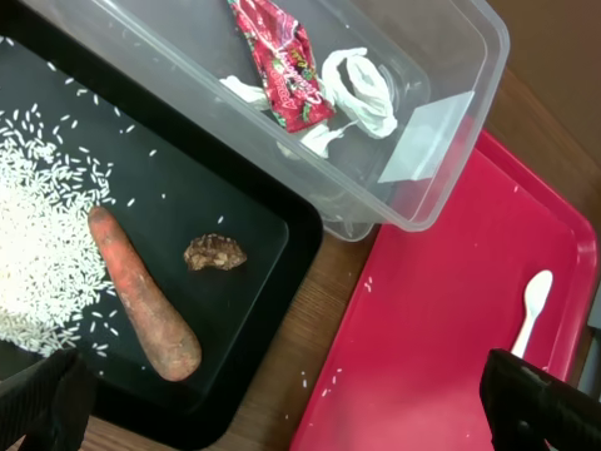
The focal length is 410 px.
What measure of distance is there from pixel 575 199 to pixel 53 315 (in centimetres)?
56.3

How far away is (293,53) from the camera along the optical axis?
0.31 m

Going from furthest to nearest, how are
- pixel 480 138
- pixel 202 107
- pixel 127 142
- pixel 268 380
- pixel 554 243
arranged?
pixel 554 243 → pixel 480 138 → pixel 268 380 → pixel 127 142 → pixel 202 107

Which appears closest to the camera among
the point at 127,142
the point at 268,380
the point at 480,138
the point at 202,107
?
the point at 202,107

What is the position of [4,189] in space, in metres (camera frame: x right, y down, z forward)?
(-0.188, -0.023, 0.249)

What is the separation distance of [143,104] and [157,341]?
15.7 centimetres

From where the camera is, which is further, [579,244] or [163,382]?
[579,244]

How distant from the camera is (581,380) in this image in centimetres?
49.2

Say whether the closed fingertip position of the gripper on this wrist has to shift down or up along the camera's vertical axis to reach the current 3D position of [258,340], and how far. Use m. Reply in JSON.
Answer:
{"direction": "down", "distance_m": 0.050}

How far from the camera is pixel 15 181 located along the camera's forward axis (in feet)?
0.83

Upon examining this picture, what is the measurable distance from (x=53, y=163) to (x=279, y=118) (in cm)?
15.9

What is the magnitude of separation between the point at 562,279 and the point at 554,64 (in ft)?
0.79

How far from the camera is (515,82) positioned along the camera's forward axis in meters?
0.47

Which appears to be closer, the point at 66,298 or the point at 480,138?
the point at 66,298

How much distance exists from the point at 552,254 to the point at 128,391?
46.4 centimetres

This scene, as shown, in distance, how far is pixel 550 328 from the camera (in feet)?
1.53

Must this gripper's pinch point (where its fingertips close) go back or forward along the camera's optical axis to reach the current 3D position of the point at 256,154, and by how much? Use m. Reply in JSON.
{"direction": "forward", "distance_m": 0.175}

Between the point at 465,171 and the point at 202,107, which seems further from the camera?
the point at 465,171

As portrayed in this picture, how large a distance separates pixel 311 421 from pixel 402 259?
0.16m

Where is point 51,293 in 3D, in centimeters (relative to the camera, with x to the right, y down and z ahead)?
(-16.2, 4.4, 25.7)

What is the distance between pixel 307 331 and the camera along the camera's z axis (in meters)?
0.34

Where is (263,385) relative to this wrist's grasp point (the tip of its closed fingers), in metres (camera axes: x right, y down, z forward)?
(-0.026, 0.092, 0.225)

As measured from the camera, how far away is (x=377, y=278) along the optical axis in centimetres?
37.0

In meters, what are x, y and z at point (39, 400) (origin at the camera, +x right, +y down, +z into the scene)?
(-0.049, 0.033, 0.074)

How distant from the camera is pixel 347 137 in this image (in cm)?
35.6

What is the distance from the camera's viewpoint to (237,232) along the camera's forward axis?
31.5 cm

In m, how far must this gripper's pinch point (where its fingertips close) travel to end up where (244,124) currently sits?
0.17
